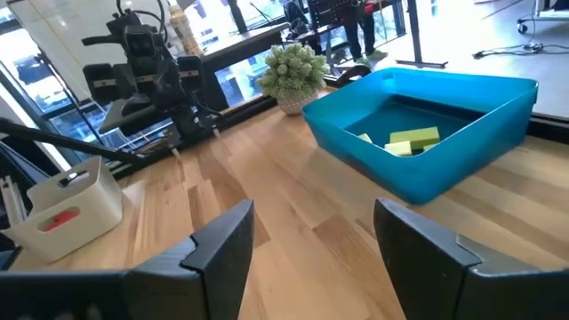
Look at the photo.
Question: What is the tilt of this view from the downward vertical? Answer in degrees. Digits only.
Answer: 62

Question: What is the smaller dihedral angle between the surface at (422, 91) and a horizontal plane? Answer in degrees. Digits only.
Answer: 86

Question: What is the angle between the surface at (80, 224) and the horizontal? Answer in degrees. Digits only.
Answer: 86

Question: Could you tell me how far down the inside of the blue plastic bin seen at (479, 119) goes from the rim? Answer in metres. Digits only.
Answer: 0.066

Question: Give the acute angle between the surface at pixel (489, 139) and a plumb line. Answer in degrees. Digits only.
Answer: 7

